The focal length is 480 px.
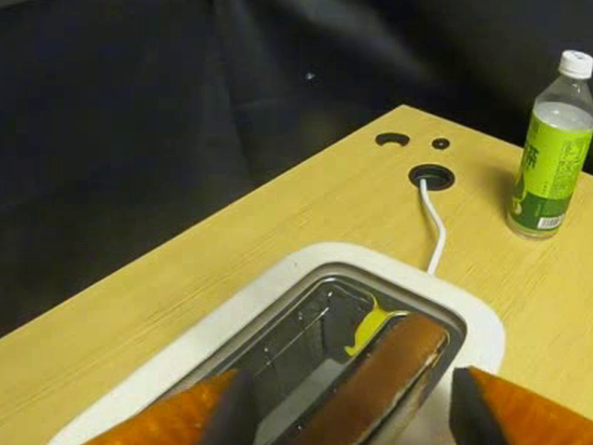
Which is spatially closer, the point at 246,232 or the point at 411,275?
the point at 411,275

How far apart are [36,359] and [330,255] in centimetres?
30.1

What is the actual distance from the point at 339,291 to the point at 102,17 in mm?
597

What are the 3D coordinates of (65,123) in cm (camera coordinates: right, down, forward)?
(-33.5, -15.4, 62.9)

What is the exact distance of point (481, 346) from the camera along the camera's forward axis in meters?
0.174

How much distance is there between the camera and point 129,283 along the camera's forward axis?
439 millimetres

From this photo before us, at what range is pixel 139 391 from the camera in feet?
0.562

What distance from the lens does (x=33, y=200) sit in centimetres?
63.9

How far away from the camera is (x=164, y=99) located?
0.730m

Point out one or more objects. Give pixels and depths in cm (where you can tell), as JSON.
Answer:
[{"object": "green-labelled bottle", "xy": [553, 145], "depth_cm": 38.5}, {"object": "white toaster", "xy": [141, 374]}]

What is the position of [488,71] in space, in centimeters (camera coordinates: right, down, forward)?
(26.0, -23.7, 59.7)

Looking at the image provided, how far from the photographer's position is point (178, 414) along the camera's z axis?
12.1 centimetres

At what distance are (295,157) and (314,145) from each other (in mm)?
46

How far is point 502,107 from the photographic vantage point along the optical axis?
0.617 m

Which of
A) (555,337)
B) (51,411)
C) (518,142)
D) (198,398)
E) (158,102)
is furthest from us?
(158,102)

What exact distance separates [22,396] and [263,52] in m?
0.696

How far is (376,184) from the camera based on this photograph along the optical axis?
0.549 meters
